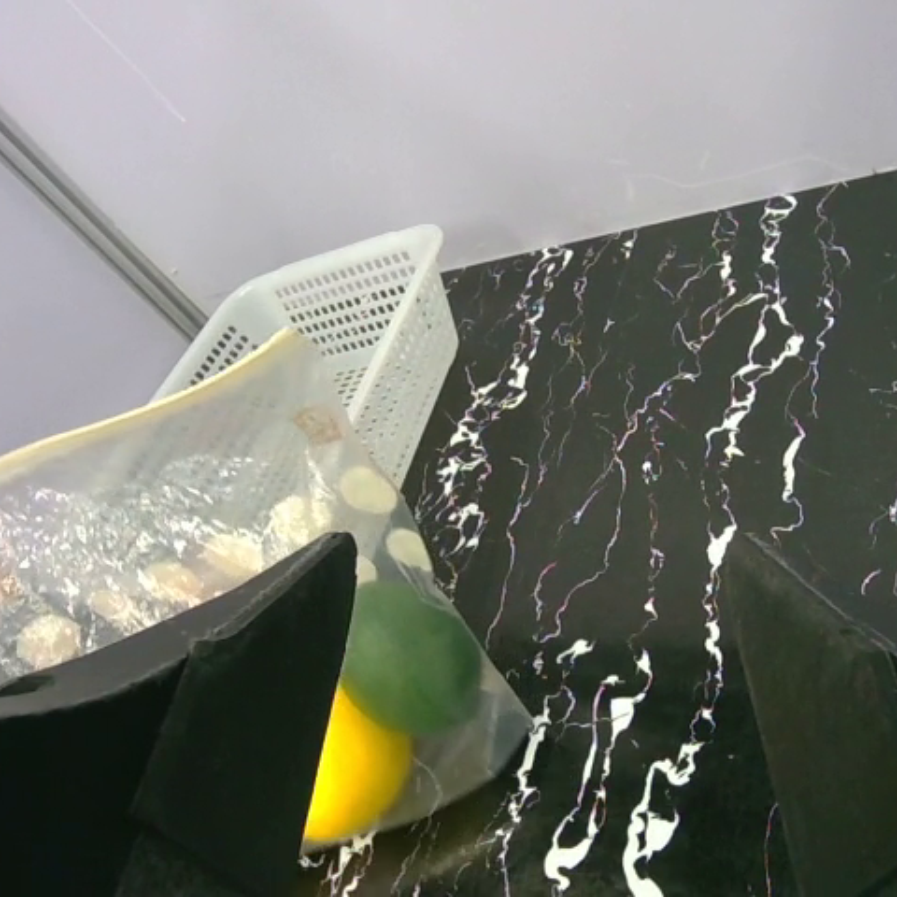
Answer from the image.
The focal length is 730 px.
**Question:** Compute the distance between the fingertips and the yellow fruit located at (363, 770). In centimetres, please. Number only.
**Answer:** 23.3

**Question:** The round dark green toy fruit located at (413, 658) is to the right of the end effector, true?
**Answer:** no

